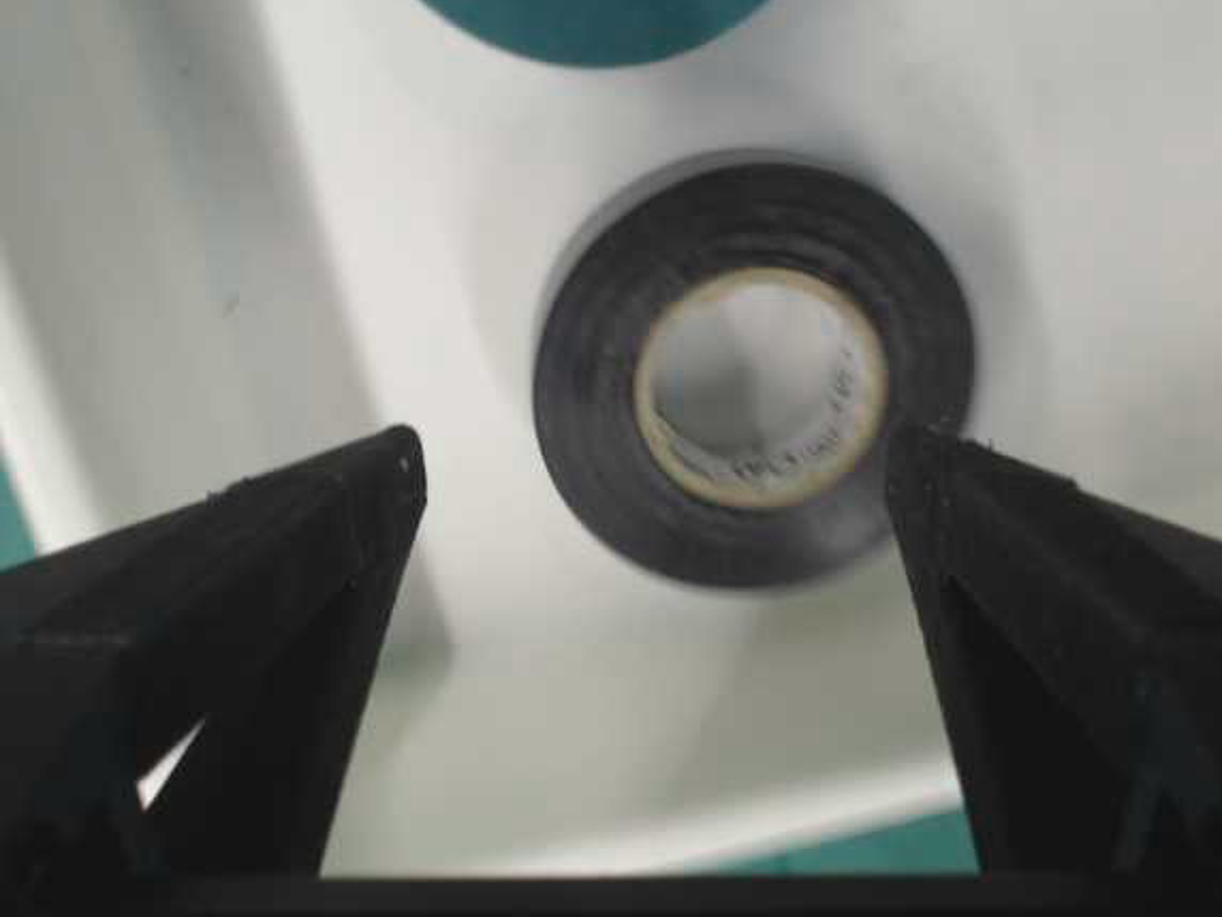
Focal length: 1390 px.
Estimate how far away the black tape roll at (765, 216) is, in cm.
20.6
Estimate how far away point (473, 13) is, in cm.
18.5
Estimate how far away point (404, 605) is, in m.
0.228
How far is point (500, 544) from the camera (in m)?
0.227
